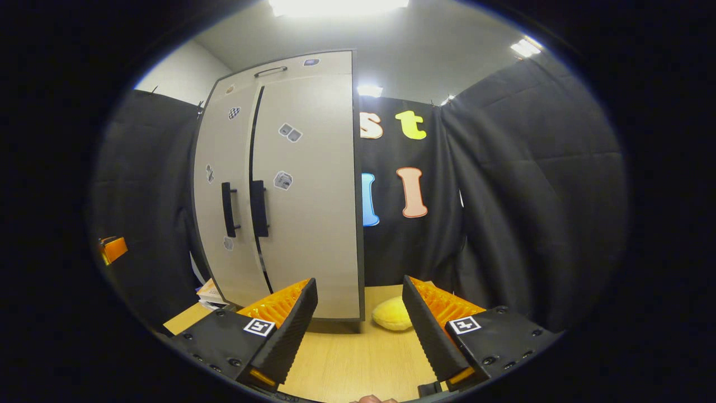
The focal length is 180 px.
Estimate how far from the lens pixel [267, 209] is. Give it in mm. ~368 millimetres
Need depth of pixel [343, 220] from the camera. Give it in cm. ~39.0 centimetres
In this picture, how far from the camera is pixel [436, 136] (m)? ~1.016 metres
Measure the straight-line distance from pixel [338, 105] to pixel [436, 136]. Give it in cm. ~90.1 centimetres
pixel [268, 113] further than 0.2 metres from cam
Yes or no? yes
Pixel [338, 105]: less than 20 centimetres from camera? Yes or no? no
